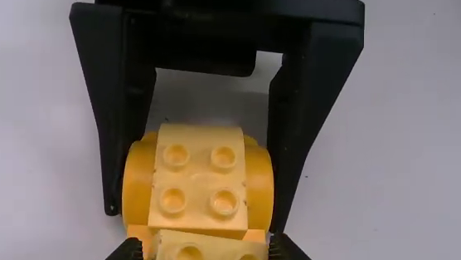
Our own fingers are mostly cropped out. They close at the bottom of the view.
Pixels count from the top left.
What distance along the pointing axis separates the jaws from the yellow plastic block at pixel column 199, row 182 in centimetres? 2.1
